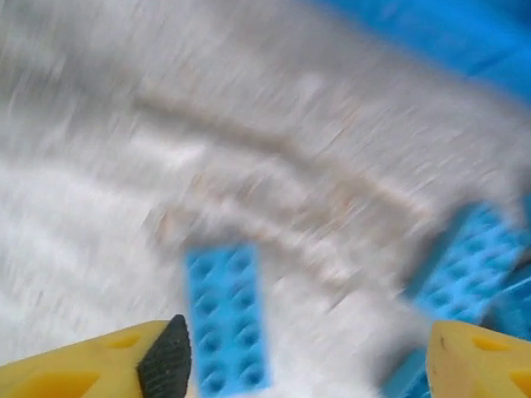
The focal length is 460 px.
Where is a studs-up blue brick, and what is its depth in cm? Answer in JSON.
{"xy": [231, 366], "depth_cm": 19.7}
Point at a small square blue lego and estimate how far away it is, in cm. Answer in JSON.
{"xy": [406, 392], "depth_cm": 21.0}
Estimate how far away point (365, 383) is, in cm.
22.7
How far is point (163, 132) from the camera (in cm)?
22.7
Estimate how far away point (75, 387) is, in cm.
7.2
